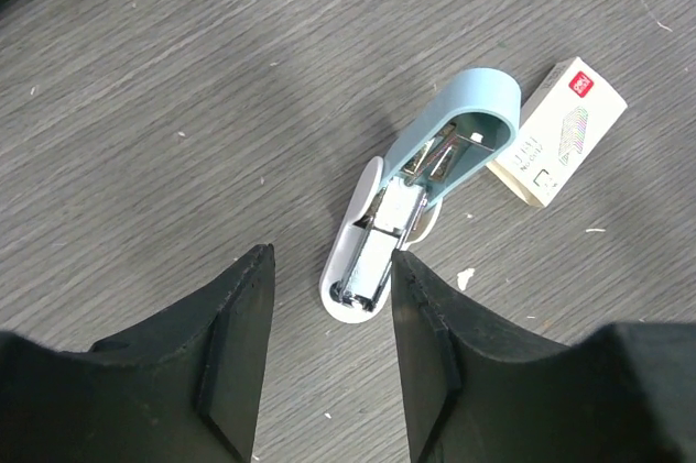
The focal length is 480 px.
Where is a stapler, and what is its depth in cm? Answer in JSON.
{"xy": [464, 128], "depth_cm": 14.4}
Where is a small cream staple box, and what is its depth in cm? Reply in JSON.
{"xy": [571, 111], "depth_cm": 18.7}
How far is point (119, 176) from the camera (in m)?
0.179
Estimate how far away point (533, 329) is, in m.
0.213
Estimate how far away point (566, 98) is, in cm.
18.7
